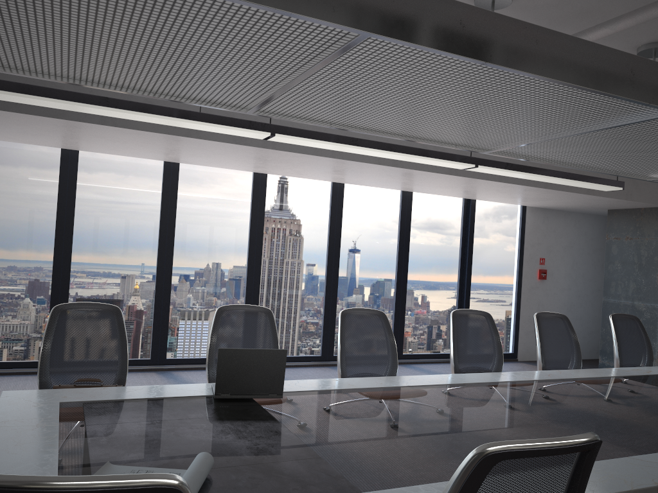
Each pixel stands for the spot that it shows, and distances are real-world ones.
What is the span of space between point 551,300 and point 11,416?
28.9 feet

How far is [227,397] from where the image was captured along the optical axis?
302 cm

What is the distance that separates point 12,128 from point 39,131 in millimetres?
228

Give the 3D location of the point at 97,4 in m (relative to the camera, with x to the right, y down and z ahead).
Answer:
(-0.75, -0.78, 1.85)

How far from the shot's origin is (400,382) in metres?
3.72

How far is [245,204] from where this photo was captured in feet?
24.5

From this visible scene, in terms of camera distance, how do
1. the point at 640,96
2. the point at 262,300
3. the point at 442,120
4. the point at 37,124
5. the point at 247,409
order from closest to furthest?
the point at 640,96, the point at 247,409, the point at 442,120, the point at 37,124, the point at 262,300

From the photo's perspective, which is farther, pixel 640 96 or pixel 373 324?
pixel 373 324

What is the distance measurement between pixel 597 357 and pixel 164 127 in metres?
8.60

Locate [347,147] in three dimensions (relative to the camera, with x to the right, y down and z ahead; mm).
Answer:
(157, -824, 4727)

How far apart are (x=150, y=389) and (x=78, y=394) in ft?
1.19

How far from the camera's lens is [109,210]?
22.2ft

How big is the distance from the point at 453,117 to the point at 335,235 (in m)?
5.08

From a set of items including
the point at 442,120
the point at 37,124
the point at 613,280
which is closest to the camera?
the point at 442,120

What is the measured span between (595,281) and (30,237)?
8.92 metres

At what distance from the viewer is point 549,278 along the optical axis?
9.64 meters

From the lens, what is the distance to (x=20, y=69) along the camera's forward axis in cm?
262

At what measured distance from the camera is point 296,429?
8.51ft

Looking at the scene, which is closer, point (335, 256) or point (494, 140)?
point (494, 140)

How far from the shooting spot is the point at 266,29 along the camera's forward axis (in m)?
1.96

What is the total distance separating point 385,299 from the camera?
840cm

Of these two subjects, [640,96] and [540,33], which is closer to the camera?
[540,33]

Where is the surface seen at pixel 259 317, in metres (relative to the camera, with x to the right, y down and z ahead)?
(-0.48, 0.49, 3.92)
